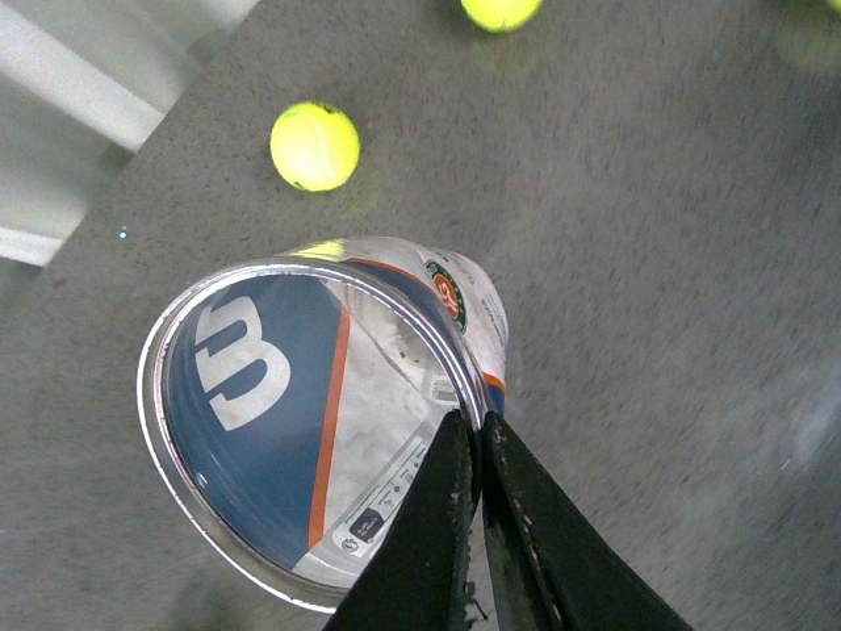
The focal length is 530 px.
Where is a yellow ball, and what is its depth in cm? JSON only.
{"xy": [313, 143], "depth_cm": 38.6}
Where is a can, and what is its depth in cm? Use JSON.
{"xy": [302, 375], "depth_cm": 14.8}
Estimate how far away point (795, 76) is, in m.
0.373
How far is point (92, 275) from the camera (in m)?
0.490
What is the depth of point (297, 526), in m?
0.138
